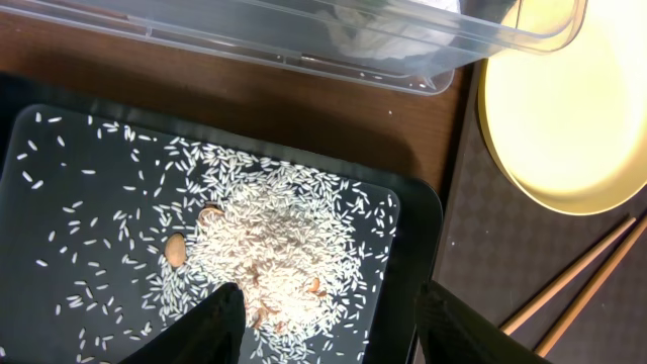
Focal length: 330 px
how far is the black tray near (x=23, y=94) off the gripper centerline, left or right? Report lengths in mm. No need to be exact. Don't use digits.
one hundred sixty-four millimetres left
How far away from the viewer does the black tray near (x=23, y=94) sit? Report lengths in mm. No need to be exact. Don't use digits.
one hundred seventy-seven millimetres
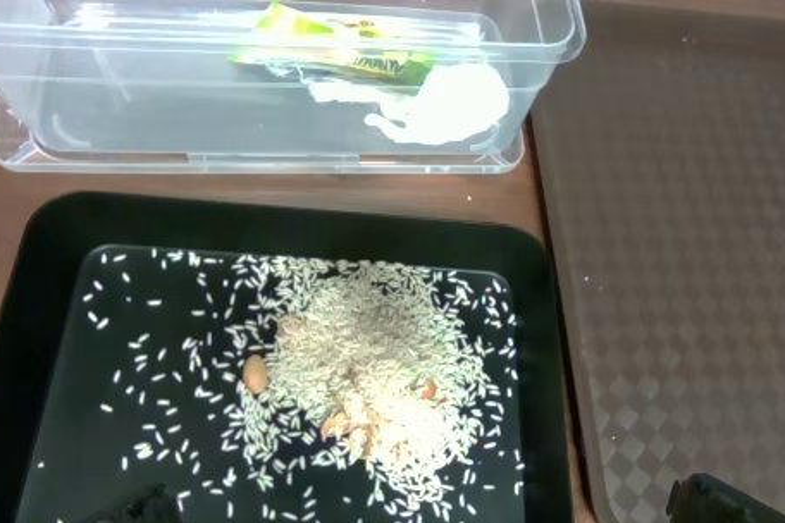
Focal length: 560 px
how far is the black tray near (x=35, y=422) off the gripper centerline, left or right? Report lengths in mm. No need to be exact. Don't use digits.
one hundred ninety millimetres left
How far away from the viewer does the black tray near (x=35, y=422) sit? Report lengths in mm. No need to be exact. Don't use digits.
two hundred seventy-three millimetres
